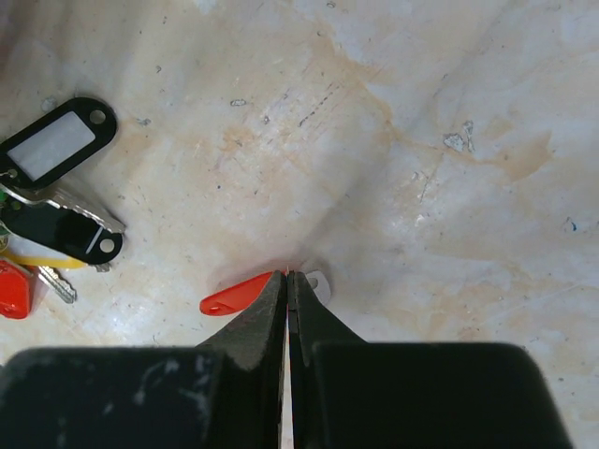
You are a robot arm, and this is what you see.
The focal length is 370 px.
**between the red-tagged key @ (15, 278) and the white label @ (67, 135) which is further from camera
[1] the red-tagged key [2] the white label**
1

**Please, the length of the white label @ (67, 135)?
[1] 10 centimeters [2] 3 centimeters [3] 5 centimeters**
2

